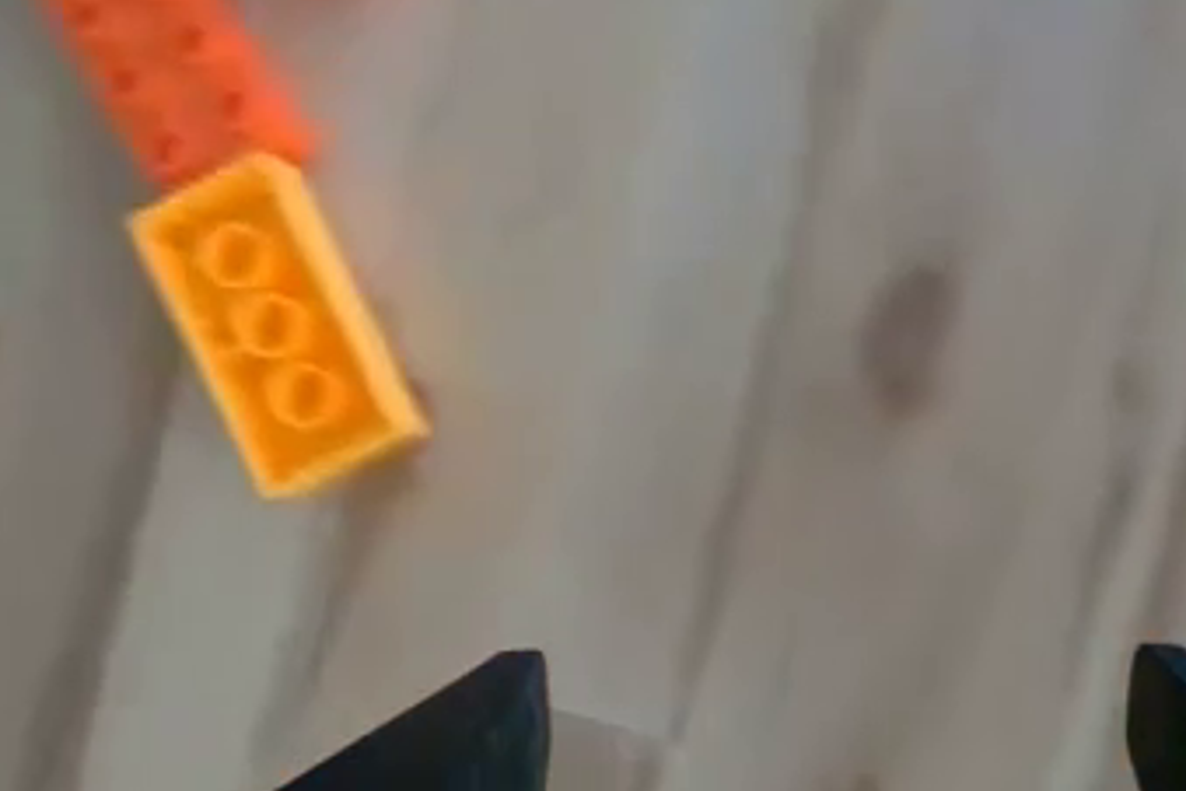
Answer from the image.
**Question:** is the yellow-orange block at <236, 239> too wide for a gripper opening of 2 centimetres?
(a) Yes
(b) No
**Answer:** a

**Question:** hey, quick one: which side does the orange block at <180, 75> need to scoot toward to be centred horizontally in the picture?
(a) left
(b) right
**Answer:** b

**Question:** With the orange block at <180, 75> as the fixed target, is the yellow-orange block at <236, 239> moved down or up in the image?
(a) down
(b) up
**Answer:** b

